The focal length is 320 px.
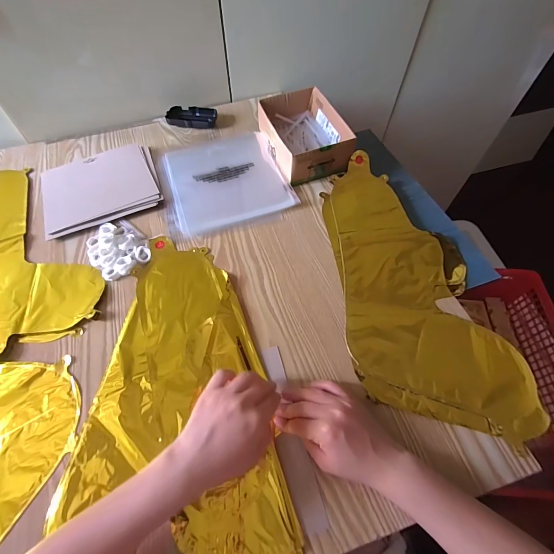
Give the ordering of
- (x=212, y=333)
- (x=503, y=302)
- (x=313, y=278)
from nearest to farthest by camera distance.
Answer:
1. (x=212, y=333)
2. (x=313, y=278)
3. (x=503, y=302)

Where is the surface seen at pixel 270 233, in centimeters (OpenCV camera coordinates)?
(-1.3, -7.4, 52.8)

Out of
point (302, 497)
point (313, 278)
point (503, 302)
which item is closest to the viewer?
point (302, 497)

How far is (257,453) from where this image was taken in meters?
0.319

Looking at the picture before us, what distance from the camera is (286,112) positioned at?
638mm

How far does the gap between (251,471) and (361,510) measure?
0.390ft

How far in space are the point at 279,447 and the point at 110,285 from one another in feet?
1.093

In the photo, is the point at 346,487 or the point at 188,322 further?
the point at 188,322

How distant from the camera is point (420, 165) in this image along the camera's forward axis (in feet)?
4.706

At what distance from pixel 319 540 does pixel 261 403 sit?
0.470ft

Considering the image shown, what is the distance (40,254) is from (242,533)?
0.499 m

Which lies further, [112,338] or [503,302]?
[503,302]

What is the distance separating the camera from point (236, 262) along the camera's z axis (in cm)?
50.0

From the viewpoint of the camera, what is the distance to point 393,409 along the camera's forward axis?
0.398m

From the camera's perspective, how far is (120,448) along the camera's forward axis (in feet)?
1.210

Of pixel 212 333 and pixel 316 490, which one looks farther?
pixel 212 333

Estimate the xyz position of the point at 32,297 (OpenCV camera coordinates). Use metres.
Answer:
(-0.377, 0.031, 0.459)

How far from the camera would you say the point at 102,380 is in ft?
1.329

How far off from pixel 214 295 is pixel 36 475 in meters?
0.294

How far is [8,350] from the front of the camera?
41.6 centimetres

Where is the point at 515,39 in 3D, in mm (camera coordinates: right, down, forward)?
(800, -806, 1090)

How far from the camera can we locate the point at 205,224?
53.8cm

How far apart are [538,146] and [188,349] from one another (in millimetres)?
2182
